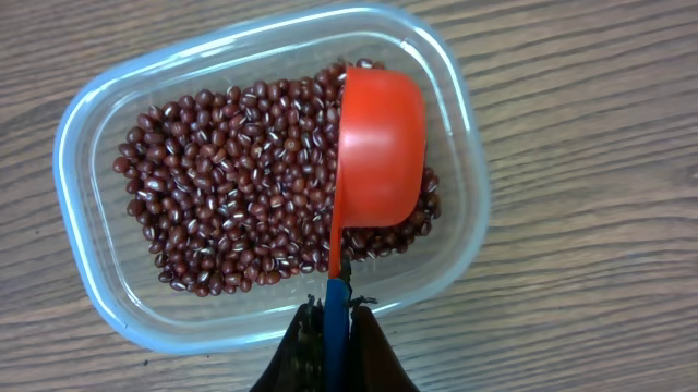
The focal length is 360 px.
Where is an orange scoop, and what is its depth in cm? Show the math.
Pixel: (384, 121)
Endpoints: (338, 172), (420, 179)
Span in the image = sqrt((420 - 338)**2 + (179 - 172)**2) = 82 px
Real span ~ 2.9 cm
Depth = focal length * real span / span in the image = 360 * 2.9 / 82 = 12.7 cm
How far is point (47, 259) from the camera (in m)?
0.21
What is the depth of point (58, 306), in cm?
21.1
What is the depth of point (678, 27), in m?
0.20
